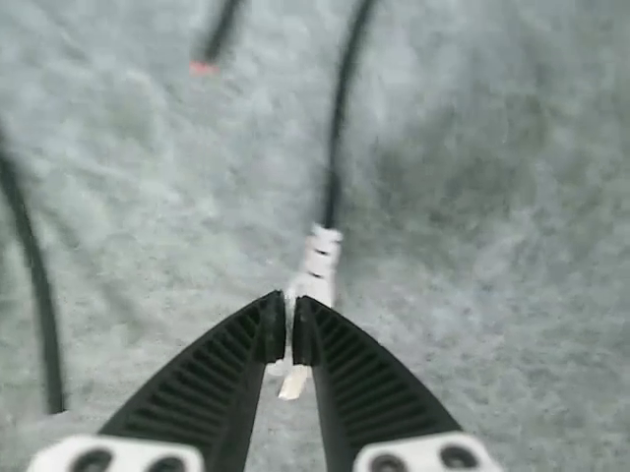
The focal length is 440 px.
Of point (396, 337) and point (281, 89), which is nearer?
point (281, 89)

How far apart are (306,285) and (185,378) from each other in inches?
2.15

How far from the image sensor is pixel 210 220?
0.438 ft

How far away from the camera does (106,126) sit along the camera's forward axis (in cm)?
12.6

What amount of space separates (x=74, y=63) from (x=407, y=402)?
0.12 metres

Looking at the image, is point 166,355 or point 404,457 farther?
point 166,355

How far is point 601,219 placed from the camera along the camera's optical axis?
13.0cm

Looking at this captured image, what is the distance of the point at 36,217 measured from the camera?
0.13 meters

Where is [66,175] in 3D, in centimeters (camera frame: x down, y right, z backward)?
(-1.8, -7.6, -13.0)

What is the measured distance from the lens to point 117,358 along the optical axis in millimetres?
150

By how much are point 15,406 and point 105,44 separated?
0.423 feet

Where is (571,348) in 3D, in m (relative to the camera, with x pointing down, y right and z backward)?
(0.036, 0.080, -0.144)

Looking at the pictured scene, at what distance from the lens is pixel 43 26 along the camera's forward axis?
0.386 ft

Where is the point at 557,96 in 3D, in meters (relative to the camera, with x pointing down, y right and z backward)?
(-0.038, 0.063, -0.120)

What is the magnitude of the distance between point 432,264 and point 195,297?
0.247 ft

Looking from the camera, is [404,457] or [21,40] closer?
[404,457]

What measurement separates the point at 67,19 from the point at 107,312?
0.09 meters

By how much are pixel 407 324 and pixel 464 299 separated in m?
0.02

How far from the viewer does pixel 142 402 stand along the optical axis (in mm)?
84

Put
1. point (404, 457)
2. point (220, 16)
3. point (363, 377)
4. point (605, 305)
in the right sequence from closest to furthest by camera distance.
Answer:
point (404, 457), point (363, 377), point (220, 16), point (605, 305)

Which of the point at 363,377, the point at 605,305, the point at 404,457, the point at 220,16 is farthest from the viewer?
the point at 605,305

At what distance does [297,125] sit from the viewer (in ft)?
0.41

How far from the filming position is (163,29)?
0.386 feet
